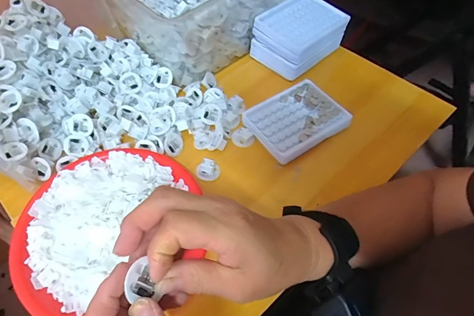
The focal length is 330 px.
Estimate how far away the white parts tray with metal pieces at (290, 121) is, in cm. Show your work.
Edge pixels: (260, 142), (332, 98)
True size ≈ 12.5 cm
Size in the image = √((332 - 260)² + (142 - 98)²) = 84 px
Distance = focal length × true size / size in the image = 330 × 12.5 / 84 = 49.1 cm
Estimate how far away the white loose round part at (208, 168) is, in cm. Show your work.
Edge pixels: (195, 170), (220, 170)
True size ≈ 3.5 cm
Size in the image = 220 - 195 = 25 px
Distance = focal length × true size / size in the image = 330 × 3.5 / 25 = 46.2 cm
